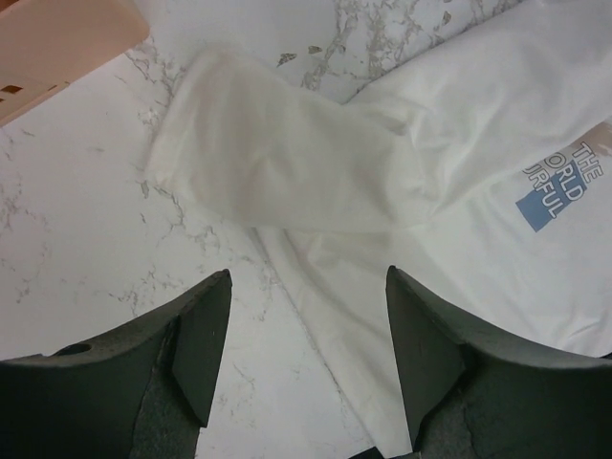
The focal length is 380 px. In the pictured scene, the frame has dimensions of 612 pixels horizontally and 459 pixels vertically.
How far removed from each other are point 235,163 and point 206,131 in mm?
29

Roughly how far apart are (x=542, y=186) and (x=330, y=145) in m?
0.17

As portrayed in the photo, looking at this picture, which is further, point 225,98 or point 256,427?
point 256,427

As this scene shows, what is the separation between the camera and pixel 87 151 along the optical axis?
25.4cm

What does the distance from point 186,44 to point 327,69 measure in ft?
0.31

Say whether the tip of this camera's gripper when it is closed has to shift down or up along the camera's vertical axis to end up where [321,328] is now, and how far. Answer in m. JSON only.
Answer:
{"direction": "down", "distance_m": 0.057}

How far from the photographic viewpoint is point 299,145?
0.24 meters

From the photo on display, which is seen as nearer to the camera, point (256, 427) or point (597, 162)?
point (597, 162)

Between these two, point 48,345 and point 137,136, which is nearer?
point 137,136

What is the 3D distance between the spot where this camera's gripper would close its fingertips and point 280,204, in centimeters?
11.9

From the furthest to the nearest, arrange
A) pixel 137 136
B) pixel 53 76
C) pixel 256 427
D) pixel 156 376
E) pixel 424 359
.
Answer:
pixel 256 427 → pixel 137 136 → pixel 53 76 → pixel 424 359 → pixel 156 376

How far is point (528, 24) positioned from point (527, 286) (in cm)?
19.1

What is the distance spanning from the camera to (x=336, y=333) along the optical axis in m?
0.29

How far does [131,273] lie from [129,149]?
0.294 ft

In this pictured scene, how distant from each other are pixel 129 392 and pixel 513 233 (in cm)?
28.8

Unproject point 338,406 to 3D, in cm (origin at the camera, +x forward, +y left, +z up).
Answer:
(30.9, -2.2, -14.6)

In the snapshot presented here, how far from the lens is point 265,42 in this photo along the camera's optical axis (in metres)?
0.25

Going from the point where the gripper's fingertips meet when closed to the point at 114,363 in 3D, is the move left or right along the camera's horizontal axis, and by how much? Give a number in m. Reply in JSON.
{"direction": "left", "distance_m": 0.031}

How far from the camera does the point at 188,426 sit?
0.316 feet

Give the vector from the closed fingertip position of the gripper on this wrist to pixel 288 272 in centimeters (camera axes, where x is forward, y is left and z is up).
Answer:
(13.0, 1.6, -1.2)

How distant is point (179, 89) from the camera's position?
0.25 meters

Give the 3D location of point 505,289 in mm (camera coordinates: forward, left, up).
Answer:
(294, -153, -46)

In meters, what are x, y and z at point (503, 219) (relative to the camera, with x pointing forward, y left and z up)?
(0.281, -0.145, 0.009)

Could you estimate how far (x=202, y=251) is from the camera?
0.899ft

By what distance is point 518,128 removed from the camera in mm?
267

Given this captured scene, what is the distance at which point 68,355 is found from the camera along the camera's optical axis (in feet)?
0.23

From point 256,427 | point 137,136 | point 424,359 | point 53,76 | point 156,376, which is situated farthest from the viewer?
point 256,427
